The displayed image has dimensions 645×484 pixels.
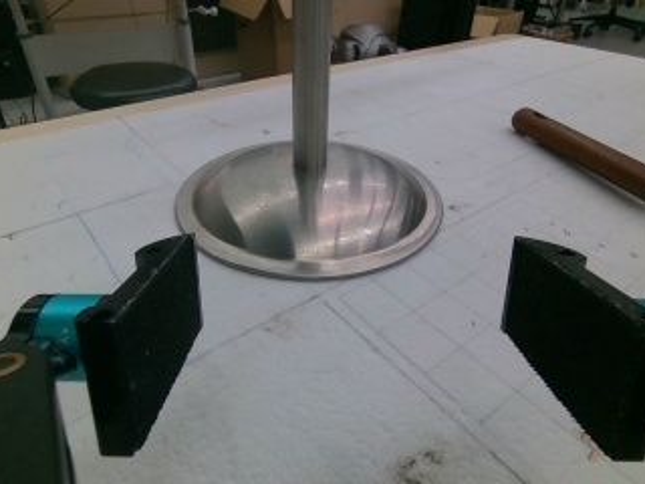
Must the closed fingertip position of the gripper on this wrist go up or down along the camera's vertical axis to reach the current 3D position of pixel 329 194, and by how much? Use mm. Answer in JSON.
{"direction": "up", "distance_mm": 33}

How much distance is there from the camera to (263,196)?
0.750ft

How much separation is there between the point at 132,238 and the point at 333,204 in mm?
102

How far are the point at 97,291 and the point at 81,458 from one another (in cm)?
7.5

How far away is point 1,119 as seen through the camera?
1323 mm

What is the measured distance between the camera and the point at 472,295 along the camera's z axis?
189 mm

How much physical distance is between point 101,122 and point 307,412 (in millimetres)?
297

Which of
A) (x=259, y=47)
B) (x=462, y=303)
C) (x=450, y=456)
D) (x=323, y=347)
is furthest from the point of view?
(x=259, y=47)

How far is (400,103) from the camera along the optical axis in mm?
390

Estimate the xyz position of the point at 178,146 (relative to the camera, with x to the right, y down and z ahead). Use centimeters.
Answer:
(-10.1, -6.7, 30.3)

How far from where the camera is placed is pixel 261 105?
0.377 meters

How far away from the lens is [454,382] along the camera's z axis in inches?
6.00

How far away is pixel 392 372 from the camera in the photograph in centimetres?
15.5

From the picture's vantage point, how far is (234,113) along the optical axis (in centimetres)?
35.7

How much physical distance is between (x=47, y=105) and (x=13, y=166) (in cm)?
169.8

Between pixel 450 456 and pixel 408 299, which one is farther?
pixel 408 299

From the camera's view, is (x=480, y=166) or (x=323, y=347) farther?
(x=480, y=166)

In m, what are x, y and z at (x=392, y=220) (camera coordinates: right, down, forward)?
(0.036, -0.011, 0.227)

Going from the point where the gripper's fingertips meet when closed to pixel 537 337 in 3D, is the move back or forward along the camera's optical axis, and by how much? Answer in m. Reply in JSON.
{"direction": "back", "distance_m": 0.021}

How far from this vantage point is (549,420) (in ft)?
0.464

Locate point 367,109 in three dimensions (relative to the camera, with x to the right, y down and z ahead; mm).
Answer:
(39, -113, 375)

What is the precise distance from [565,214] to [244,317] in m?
0.186

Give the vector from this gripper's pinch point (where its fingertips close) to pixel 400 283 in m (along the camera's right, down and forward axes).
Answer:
(0.028, 0.011, 0.080)

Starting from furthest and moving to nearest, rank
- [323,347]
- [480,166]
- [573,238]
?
[480,166] → [573,238] → [323,347]

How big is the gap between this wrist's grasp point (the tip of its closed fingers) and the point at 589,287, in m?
0.054

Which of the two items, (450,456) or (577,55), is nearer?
(450,456)

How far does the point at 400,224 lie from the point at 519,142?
0.530 ft
